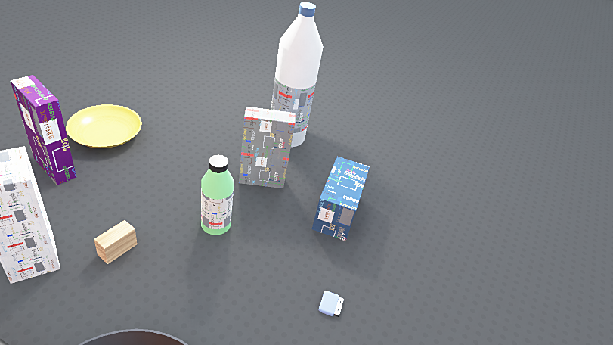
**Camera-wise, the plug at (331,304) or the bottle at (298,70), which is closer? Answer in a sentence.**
Looking at the plug at (331,304) and the bottle at (298,70), the camera sits closer to the plug.

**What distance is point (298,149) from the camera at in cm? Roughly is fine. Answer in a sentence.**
The distance from the camera to point (298,149) is 102cm.

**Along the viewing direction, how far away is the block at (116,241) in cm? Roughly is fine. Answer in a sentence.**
The camera sees the block at (116,241) at a depth of 71cm.

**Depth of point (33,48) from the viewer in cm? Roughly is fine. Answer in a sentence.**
The image puts point (33,48) at a depth of 115cm.

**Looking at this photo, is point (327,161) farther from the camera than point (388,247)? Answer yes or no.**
yes

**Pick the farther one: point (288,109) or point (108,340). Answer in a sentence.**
Between point (108,340) and point (288,109), the one that lies farther from the camera is point (288,109).

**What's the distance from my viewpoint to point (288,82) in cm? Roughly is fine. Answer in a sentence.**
The estimated depth of point (288,82) from the camera is 91cm.

